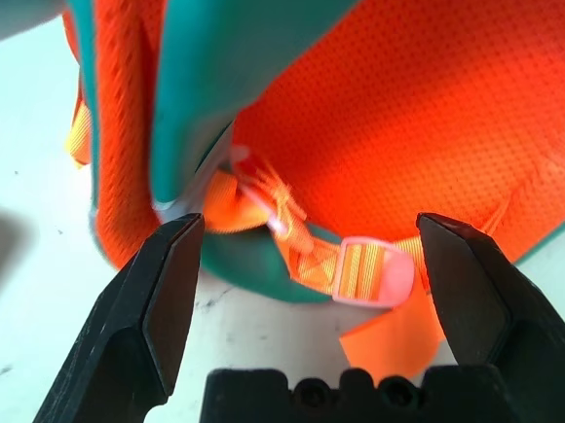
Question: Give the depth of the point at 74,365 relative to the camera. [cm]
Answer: 7.1 centimeters

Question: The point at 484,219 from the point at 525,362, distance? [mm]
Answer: 110 millimeters

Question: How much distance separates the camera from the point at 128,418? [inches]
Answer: 3.1 inches

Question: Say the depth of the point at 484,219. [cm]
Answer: 17.3 centimeters

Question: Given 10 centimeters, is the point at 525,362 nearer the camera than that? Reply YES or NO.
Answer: YES

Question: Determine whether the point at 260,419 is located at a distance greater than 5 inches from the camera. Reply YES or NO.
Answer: NO

